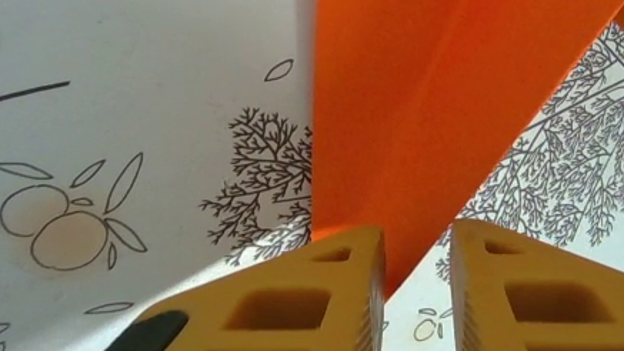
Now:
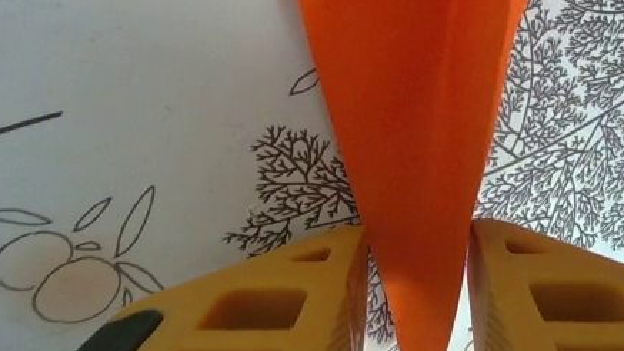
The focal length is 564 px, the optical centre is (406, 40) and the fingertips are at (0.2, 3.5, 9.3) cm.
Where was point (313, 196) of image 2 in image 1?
[281, 173]
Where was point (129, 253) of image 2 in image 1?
[116, 211]
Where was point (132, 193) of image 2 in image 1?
[123, 157]
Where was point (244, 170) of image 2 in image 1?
[222, 145]
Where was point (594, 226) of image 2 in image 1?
[538, 223]
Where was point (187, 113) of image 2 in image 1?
[175, 91]
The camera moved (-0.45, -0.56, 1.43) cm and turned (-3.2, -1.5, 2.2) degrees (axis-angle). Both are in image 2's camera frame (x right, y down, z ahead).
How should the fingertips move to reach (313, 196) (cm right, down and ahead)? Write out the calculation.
In image 1: (281, 173)
Lens distortion: small
Corrected for the turn = (281, 173) rotated by (3.2, 1.5, -2.2) degrees = (302, 144)
Parallax in y = 144 - 196 = -52 px
Pixels from centre = 144 - 40 = 104 px
Depth = (focal length * move down - pixels from centre * move ahead) / parallax = (564 * (-0.56) - 104 * 1.43) / (-52) = (-315.84 - 148.72) / (-52) = -464.56 / (-52) = 8.9 cm
Right of the camera = (x - centre x) * depth / focal length = (313 - 406) * 8.9 / 564 = -1.5 cm
Down from the camera = (y - centre y) * depth / focal length = (196 - 40) * 8.9 / 564 = 2.5 cm
From the fingertips = (right, down, depth) - fingertips = (-1.5, 2.5, 8.9) - (0.2, 3.5, 9.3) = (-1.7, -1.0, -0.4) cm
Between the fingers? maybe
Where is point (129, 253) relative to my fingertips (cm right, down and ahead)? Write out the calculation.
In image 1: (116, 211)
Lens distortion: small
Corrected for the turn = (116, 211) rotated by (3.2, 1.5, -2.2) degrees = (145, 186)
Parallax in y = 186 - 253 = -67 px
Pixels from centre = 186 - 40 = 146 px
Depth = (focal length * move down - pixels from centre * move ahead) / parallax = (564 * (-0.56) - 146 * 1.43) / (-67) = (-315.84 - 208.78) / (-67) = -524.62 / (-67) = 7.8 cm
Right of the camera = (x - centre x) * depth / focal length = (129 - 406) * 7.8 / 564 = -3.8 cm
Down from the camera = (y - centre y) * depth / focal length = (253 - 40) * 7.8 / 564 = 2.9 cm
From the fingertips = (right, down, depth) - fingertips = (-3.8, 2.9, 7.8) - (0.2, 3.5, 9.3) = (-4.0, -0.6, -1.5) cm
Between the fingers? maybe
